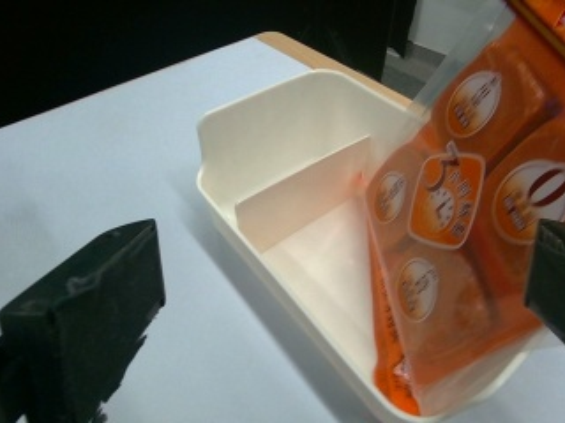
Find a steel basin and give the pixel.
Not found.

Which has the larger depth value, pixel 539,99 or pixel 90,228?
pixel 90,228

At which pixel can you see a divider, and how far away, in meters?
299,203, 0.29 meters

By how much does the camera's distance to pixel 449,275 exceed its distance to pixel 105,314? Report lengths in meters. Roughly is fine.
0.12

